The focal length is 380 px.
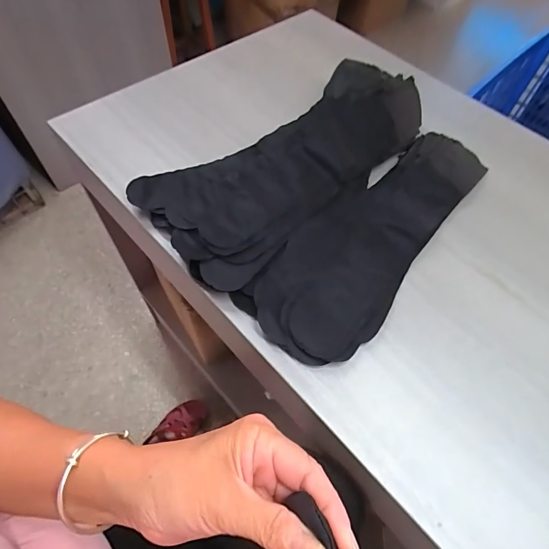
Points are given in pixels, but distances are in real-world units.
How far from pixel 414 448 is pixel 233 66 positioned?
2.216 ft

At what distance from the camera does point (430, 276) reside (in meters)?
0.480

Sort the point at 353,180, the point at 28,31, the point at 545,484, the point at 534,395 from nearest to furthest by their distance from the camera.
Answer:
the point at 545,484
the point at 534,395
the point at 353,180
the point at 28,31

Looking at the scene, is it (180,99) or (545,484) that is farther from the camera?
(180,99)

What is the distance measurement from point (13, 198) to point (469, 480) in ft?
4.864

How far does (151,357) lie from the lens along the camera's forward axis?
1164 millimetres

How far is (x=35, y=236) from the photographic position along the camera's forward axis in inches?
53.28

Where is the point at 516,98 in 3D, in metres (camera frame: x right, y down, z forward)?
(1.052, -0.768, 1.656)

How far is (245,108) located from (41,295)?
967 mm

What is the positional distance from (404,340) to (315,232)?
6.61 inches

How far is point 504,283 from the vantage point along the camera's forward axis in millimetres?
485

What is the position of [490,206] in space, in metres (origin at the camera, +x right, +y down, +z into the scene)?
(0.306, -0.096, 0.539)

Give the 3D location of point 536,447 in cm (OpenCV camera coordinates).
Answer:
(26.7, 17.6, 38.8)

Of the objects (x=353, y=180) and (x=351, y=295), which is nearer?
(x=351, y=295)

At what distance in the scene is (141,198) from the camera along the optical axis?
0.493m

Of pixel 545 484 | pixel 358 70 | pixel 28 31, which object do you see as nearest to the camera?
pixel 545 484

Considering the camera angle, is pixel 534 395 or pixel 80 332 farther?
pixel 80 332

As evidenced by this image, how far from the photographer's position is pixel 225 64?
696mm

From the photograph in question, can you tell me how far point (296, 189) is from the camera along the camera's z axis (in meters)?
0.502

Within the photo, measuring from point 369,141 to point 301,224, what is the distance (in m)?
0.172

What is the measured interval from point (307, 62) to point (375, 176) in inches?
11.09

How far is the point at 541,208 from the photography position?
0.537m

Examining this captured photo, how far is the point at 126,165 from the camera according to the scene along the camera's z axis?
54.4 cm
